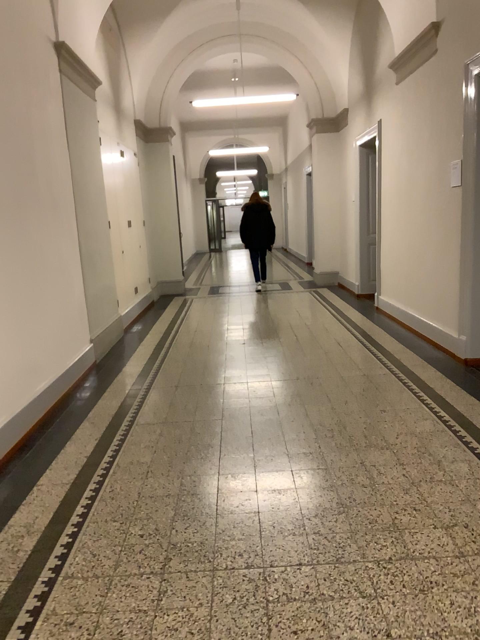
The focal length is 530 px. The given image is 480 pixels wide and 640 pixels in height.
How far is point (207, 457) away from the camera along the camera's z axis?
123 inches

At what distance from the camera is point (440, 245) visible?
4.98 meters

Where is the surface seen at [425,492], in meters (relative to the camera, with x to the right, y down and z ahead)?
(0.91, 0.87, 2.59)

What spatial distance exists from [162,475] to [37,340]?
1.62 metres

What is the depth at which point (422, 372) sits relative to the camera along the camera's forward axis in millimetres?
4320

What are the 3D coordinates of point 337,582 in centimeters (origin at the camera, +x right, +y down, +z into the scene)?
(37, 101, 200)

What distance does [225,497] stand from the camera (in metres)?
2.66

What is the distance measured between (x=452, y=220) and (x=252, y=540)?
352 centimetres

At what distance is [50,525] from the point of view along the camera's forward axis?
245 centimetres

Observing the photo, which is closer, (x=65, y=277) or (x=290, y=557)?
(x=290, y=557)

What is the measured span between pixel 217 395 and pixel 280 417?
27.7 inches

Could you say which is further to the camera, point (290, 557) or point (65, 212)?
point (65, 212)

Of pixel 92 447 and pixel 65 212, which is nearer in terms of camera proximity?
pixel 92 447

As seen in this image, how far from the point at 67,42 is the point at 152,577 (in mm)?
4782

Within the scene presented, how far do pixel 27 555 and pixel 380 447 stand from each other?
192 centimetres

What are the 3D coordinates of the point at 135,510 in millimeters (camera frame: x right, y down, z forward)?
(-507, 962, 2598)

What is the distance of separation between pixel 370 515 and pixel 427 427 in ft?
3.52

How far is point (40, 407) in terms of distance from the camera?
3680 millimetres

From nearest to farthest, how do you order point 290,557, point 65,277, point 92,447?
point 290,557 → point 92,447 → point 65,277

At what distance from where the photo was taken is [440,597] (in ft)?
6.22

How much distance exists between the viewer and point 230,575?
6.82ft

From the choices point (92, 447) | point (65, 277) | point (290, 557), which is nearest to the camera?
point (290, 557)

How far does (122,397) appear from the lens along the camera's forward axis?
4.15 metres
